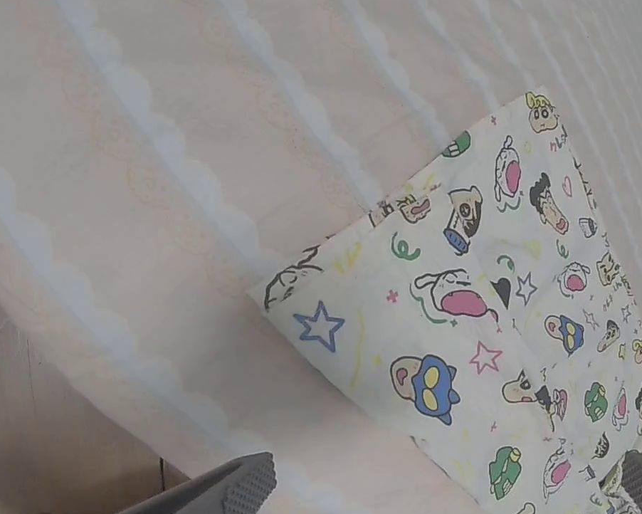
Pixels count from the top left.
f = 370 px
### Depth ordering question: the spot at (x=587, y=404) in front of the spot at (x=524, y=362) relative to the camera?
Nope

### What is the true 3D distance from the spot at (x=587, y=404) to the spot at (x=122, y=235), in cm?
It comes to 43.7 cm.

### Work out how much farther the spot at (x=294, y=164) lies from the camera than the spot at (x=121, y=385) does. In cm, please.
My estimate is 3.5 cm.

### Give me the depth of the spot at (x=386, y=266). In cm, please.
20.8 cm, roughly.

